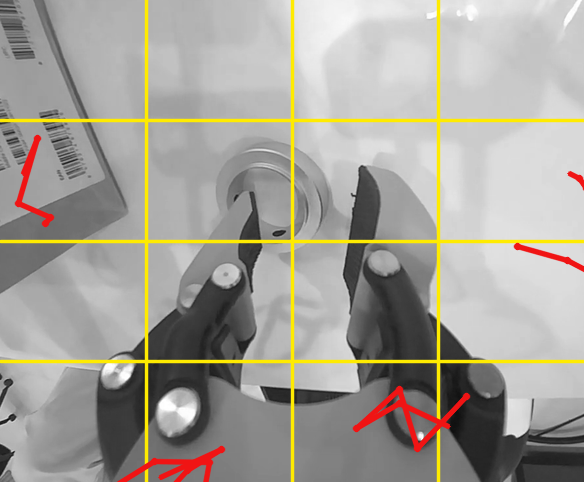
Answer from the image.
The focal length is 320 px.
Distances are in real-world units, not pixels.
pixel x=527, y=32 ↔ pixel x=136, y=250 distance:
22.4 centimetres
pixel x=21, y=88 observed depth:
13.0 centimetres
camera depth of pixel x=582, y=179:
10.0 centimetres
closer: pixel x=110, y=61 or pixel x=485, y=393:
pixel x=485, y=393
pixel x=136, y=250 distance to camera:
20.4 centimetres
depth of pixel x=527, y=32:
8.3 centimetres
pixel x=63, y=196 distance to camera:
15.0 centimetres
